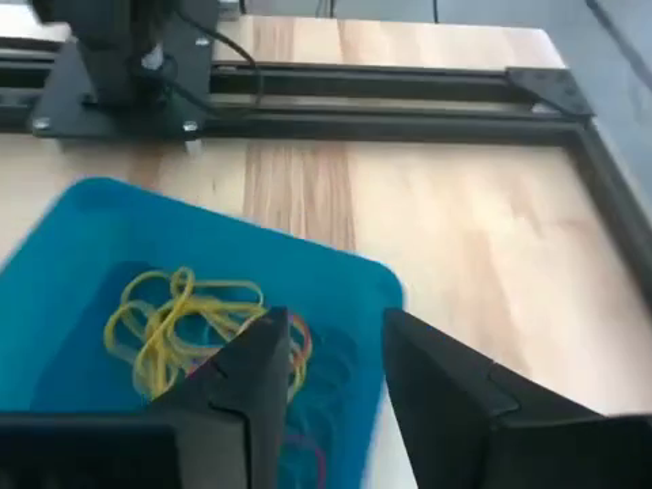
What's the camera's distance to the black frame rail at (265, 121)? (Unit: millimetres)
345
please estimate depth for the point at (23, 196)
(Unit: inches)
11.7
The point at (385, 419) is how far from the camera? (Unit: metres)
0.246
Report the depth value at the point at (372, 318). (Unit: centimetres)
24.0
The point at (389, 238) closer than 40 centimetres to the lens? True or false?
True
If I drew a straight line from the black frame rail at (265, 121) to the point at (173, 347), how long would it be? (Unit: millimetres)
190
